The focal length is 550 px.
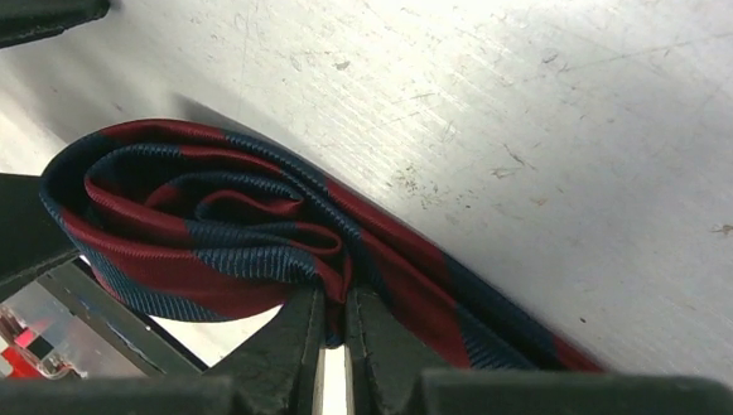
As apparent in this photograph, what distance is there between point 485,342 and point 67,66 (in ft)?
0.503

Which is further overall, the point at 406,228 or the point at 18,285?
the point at 18,285

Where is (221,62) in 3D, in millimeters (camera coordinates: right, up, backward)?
(-34, 34, -128)

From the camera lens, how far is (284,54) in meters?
0.114

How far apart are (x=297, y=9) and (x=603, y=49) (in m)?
0.056

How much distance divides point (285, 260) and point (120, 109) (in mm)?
86

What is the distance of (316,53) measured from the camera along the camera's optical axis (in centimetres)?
10.9

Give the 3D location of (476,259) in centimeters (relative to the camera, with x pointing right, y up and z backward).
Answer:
(2.4, -1.1, -12.2)

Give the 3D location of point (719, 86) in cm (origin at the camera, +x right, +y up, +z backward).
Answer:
(4.6, 1.6, -7.3)

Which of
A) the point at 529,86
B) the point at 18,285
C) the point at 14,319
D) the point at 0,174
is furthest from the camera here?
the point at 14,319

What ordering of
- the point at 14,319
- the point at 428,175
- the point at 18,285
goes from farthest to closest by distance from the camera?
1. the point at 14,319
2. the point at 18,285
3. the point at 428,175

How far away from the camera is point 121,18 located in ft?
0.456

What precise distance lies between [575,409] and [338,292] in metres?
0.104

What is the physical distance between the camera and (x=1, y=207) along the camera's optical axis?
180 mm

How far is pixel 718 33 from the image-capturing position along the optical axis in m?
0.069

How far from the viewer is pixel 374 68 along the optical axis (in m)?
0.103

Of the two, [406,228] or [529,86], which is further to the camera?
[406,228]

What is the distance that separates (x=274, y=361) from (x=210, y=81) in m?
0.080

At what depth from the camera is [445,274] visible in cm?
12.7

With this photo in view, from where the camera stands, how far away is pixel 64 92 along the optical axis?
0.616ft

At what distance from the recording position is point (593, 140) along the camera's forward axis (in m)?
0.088

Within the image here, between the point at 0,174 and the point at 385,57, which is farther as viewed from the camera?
the point at 0,174
